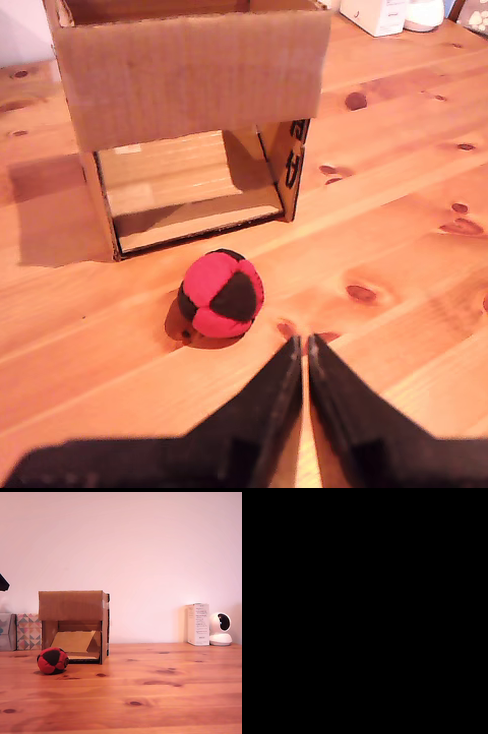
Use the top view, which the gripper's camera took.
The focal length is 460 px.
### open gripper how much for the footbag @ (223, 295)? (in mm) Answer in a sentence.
The footbag @ (223, 295) measures 53 millimeters across.

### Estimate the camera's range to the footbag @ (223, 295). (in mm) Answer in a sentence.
The footbag @ (223, 295) sits 288 millimeters from the camera.

